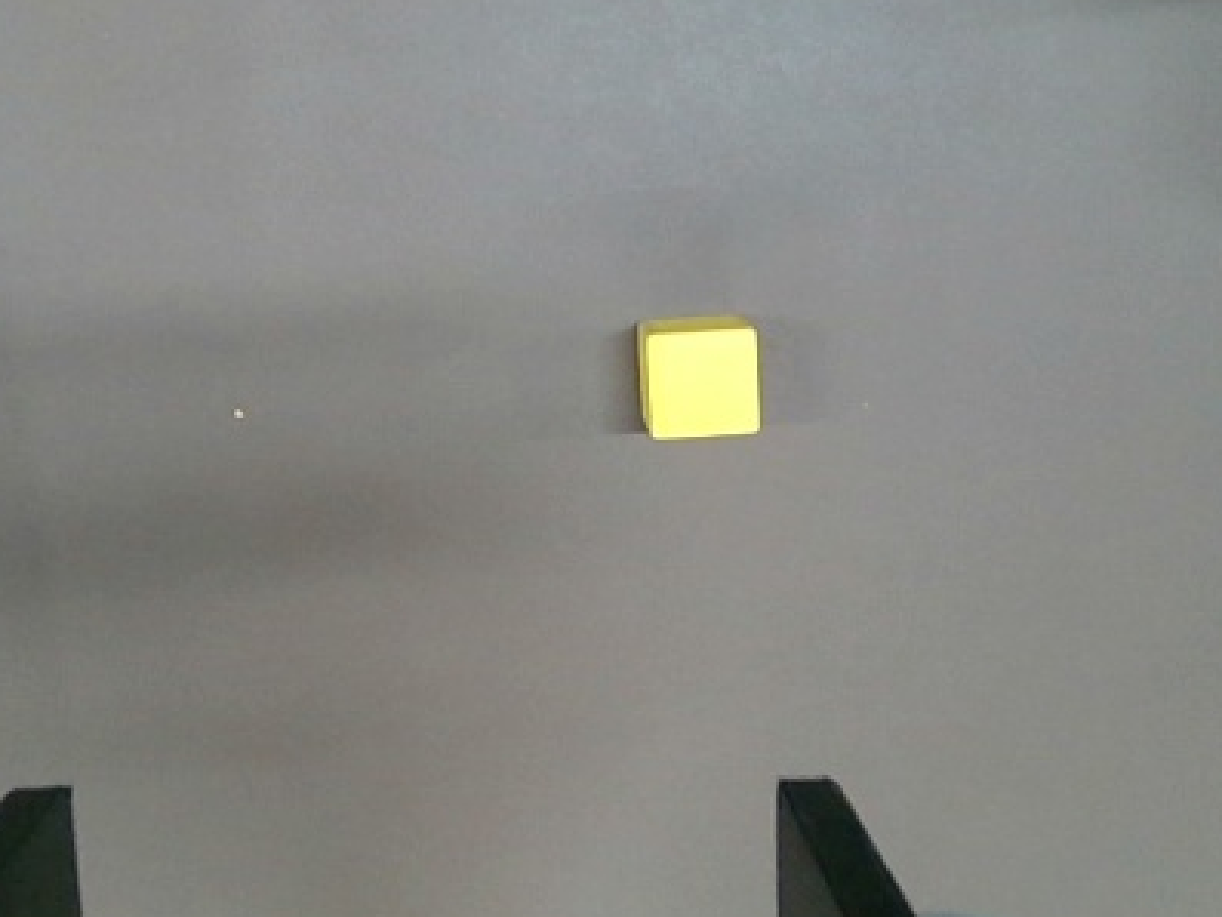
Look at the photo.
[request] Wider than 100 mm? I mean the yellow block.
[reply] no
[request] How far is the yellow block from where the picture was taken, in millimetres?
[reply] 543 mm
